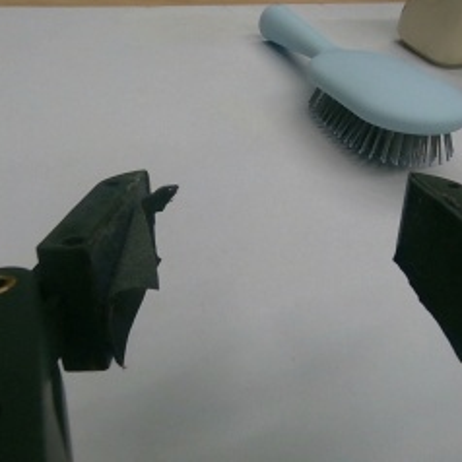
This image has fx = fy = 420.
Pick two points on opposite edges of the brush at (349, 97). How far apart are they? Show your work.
True size ≈ 6.1 cm
Endpoints: (332, 132), (372, 52)
Apparent size = √((372 − 332)² + (132 − 52)²) = 89 px
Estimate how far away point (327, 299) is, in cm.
18.0
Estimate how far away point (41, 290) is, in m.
0.075
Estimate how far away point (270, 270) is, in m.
0.188
